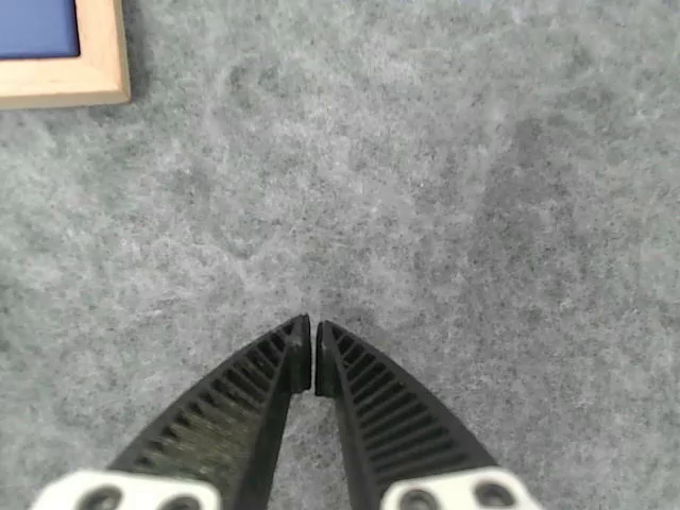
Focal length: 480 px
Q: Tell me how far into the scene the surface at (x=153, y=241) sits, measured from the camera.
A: 13.3 centimeters.
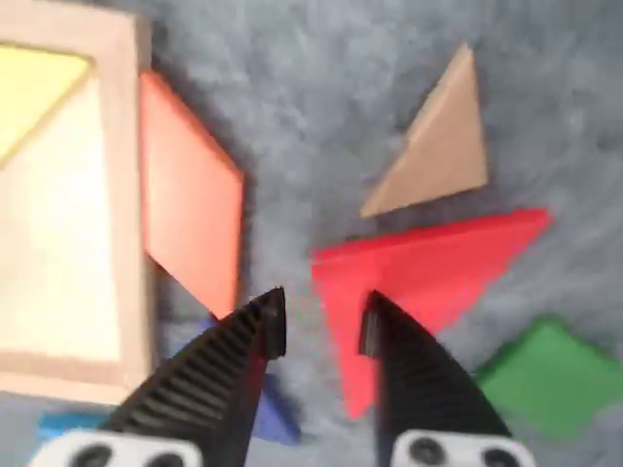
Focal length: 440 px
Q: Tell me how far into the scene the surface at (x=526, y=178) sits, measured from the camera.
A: 12.6 centimeters.
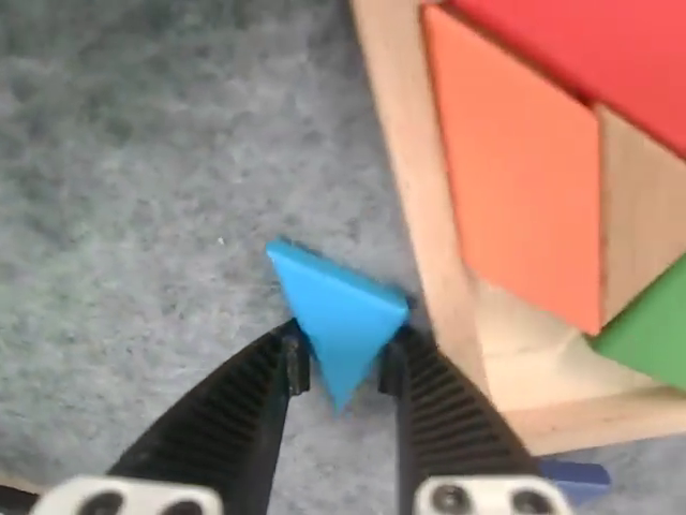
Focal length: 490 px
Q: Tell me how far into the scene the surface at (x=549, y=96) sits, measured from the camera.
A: 8.1 centimeters.
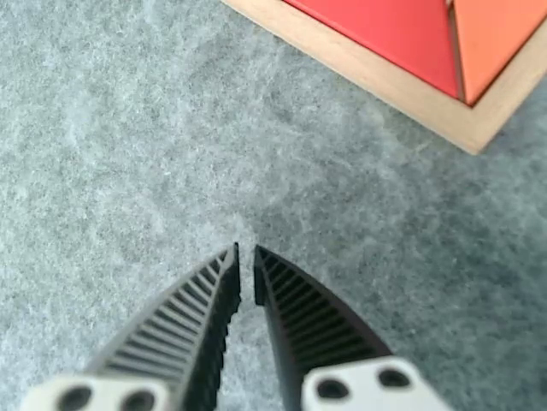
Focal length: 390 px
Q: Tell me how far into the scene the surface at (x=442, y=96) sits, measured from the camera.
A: 10.9 centimeters.
